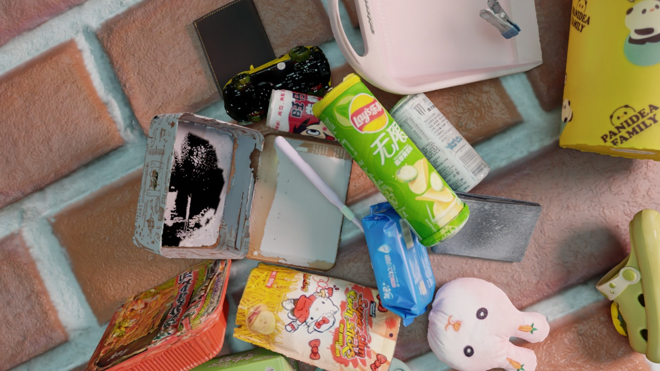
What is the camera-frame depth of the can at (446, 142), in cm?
62.3
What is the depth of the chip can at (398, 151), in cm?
56.4
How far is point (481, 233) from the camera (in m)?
0.604
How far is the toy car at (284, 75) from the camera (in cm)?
64.4
